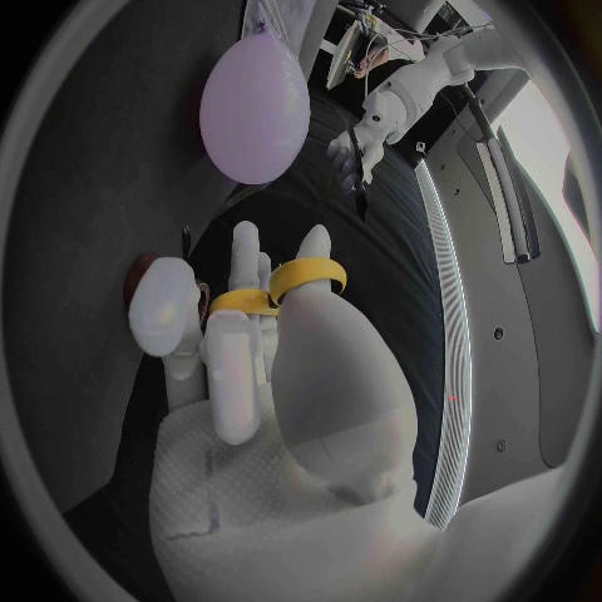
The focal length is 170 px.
<question>Check: the spot at pixel x=404, y=300 nearer than 22 inches to camera? Write 1 for yes and 0 for no.</question>
<answer>0</answer>
<question>How far away does the spot at pixel x=243, y=205 sit from the point where this was shot?</question>
<answer>31.7 inches</answer>
<question>Estimate the camera's range to the spot at pixel x=267, y=247.</question>
<answer>31.1 inches</answer>
<question>how far past the spot at pixel x=384, y=269 is the spot at pixel x=399, y=178, depth-wise</question>
<answer>25.7 inches</answer>
<question>What depth would a depth sensor at the camera report for the spot at pixel x=376, y=183?</question>
<answer>55.6 inches</answer>
<question>Looking at this photo, what's the depth of the spot at pixel x=161, y=237?</question>
<answer>8.5 inches</answer>
